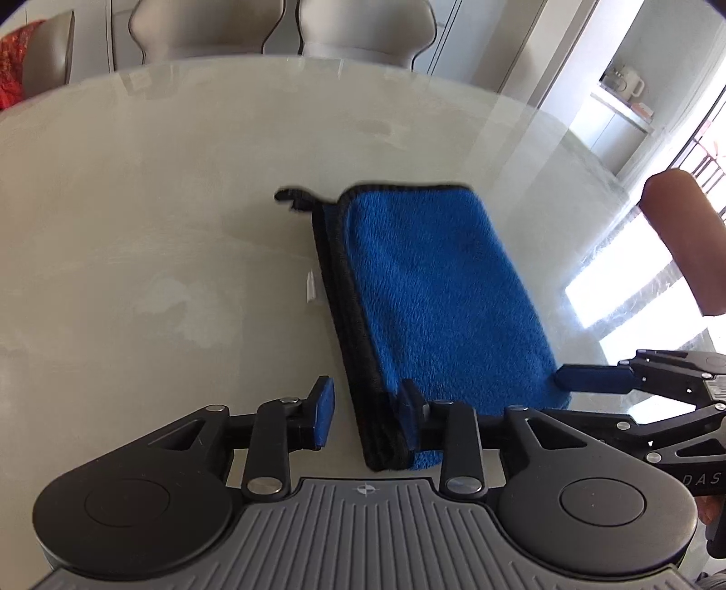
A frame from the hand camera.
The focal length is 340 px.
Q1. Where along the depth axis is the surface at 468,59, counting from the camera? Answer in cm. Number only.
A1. 110.3

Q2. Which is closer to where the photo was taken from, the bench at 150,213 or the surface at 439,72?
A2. bench at 150,213

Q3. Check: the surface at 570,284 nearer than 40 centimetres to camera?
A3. yes

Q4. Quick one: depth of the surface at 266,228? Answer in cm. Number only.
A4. 22.8

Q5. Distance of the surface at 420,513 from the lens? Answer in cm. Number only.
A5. 5.1

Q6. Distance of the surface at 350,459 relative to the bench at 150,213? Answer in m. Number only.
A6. 0.219

